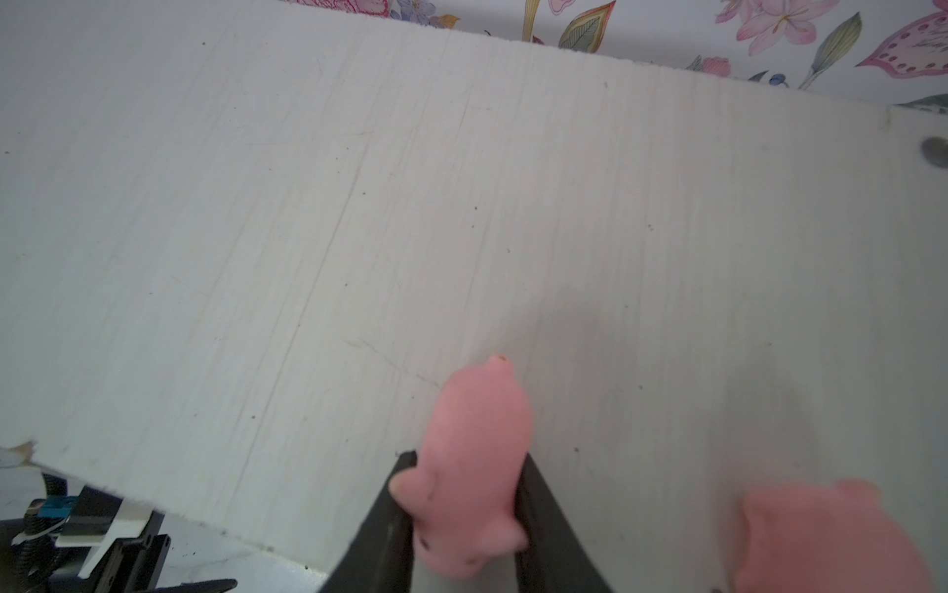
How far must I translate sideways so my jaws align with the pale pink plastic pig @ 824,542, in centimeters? Right by 8.1 centimeters
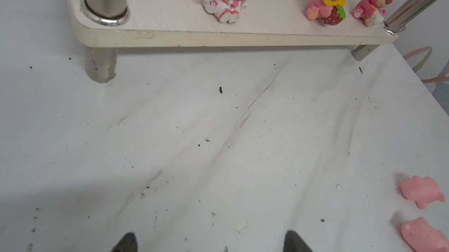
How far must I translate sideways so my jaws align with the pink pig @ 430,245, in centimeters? Right by 23.2 centimeters
